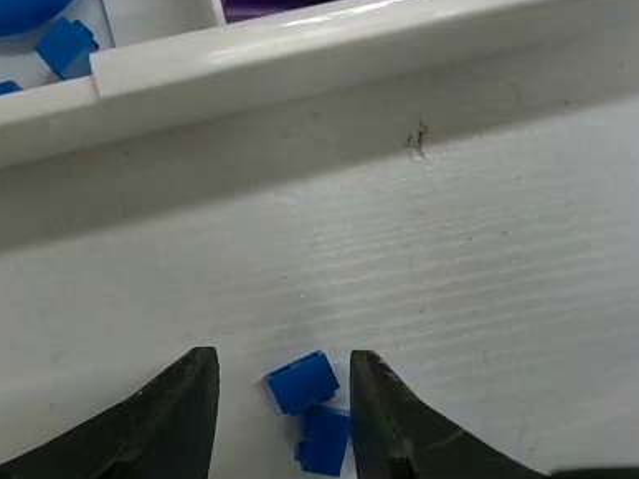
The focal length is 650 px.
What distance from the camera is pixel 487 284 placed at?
17.0 cm

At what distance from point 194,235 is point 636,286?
0.394 ft

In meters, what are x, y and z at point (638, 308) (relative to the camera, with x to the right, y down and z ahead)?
(0.088, 0.019, 0.176)

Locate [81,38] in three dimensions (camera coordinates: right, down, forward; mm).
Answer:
(-51, -43, 143)

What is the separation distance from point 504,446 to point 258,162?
0.099m

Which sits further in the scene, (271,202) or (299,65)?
(271,202)

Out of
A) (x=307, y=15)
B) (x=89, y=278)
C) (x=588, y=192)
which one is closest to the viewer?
(x=307, y=15)

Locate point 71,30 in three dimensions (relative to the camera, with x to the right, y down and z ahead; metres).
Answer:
(-0.053, -0.045, 0.142)

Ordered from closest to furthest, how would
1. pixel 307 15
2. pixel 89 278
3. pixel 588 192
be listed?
pixel 307 15 < pixel 89 278 < pixel 588 192

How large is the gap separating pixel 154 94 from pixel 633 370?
14.6cm

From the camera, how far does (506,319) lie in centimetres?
17.0

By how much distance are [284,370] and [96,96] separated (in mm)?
84

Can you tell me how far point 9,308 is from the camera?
5.98 inches

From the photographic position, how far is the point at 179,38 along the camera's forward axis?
9.8 cm

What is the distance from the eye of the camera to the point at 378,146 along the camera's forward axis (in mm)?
167

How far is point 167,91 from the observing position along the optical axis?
104 mm

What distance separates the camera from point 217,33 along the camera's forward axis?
9.9 centimetres

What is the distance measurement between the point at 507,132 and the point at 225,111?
74 mm

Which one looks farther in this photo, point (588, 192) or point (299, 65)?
point (588, 192)

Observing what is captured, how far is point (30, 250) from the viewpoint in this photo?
0.153 meters

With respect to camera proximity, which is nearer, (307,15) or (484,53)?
(307,15)

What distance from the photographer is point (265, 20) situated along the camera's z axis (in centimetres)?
10.0

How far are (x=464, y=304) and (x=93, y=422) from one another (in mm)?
103
